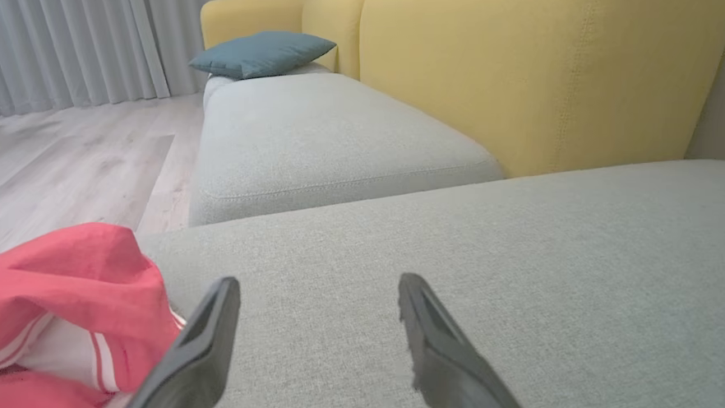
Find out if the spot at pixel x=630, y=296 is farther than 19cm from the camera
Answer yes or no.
yes

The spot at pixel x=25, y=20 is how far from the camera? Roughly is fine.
290cm

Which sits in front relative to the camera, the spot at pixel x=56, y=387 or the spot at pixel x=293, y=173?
the spot at pixel x=56, y=387

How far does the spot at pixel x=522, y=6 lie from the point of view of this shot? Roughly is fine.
75cm

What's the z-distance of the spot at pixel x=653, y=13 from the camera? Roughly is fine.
64cm

